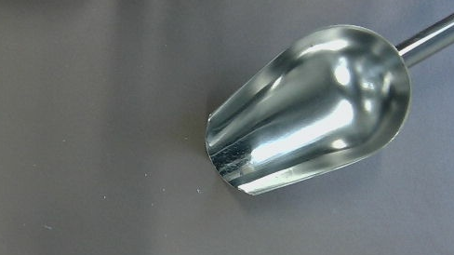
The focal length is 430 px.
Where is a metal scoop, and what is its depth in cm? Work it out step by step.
Location: (328, 101)
Edge pixels: (316, 32), (366, 156)
Span in pixels = sqrt((366 - 316)^2 + (156 - 32)^2) = 134 px
Actual span ≈ 9.5 cm
Depth = focal length * actual span / span in pixels = 430 * 9.5 / 134 = 30.5 cm
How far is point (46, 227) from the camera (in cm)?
34.6
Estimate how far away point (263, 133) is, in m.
0.325
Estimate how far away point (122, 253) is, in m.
0.343
